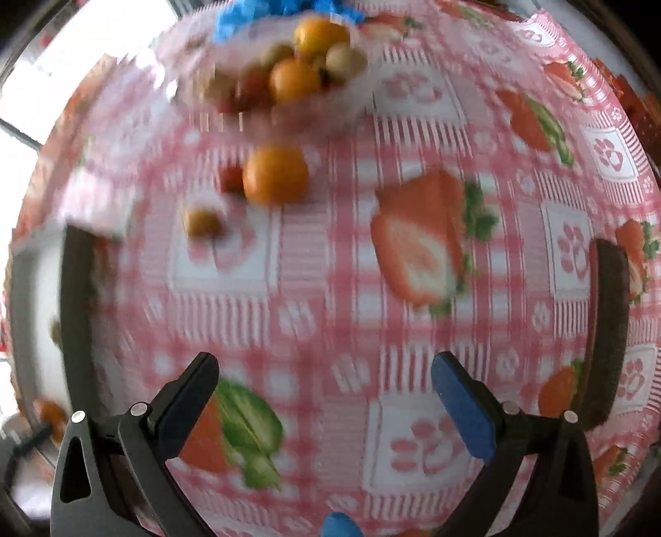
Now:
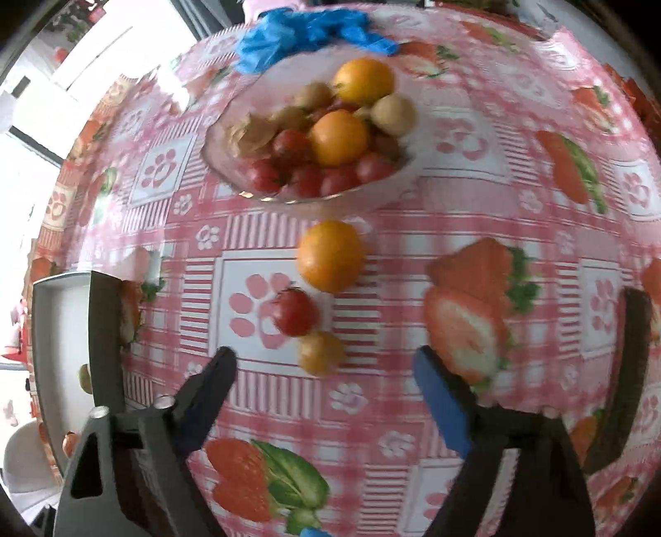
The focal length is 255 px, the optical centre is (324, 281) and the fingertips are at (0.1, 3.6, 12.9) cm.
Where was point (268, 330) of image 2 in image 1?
[222, 256]
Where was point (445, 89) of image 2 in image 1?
[405, 49]
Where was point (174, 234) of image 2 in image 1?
[144, 180]
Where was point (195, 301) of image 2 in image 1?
[158, 238]
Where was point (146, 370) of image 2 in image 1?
[110, 311]
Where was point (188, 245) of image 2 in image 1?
[156, 188]
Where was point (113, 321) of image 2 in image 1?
[83, 270]
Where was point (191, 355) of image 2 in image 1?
[152, 286]
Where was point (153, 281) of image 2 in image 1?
[122, 226]
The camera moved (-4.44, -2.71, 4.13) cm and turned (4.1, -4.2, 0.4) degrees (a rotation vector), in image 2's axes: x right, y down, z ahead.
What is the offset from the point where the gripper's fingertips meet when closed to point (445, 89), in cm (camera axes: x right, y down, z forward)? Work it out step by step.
Match in image 1: (405, 49)
Lens distortion: too large to triangulate
Depth ~ 14.3 cm
Right of the camera ~ 9.7 cm
Down from the camera ~ -15.5 cm
Offset = (right, down, depth) - fingertips = (9.7, -15.5, 14.3) - (0.1, 3.6, 12.9) = (9.6, -19.1, 1.4) cm
Between the fingers? no
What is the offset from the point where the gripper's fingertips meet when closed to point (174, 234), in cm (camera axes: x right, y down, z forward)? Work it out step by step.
Match in image 1: (144, 180)
Lens distortion: too large to triangulate
Depth ~ 15.4 cm
Right of the camera ~ -10.6 cm
Down from the camera ~ -3.4 cm
Offset = (right, down, depth) - fingertips = (-10.6, -3.4, 15.4) - (0.1, 3.6, 12.9) = (-10.7, -7.0, 2.5) cm
Between the fingers? no
